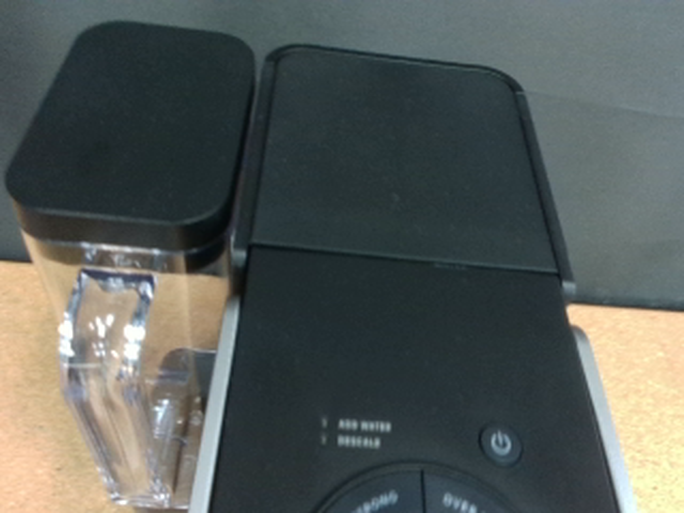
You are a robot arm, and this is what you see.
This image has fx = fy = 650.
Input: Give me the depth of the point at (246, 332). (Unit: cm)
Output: 20 cm
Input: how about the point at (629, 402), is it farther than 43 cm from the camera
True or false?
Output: True
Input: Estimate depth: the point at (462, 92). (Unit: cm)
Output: 29 cm
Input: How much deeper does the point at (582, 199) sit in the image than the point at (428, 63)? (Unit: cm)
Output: 26 cm
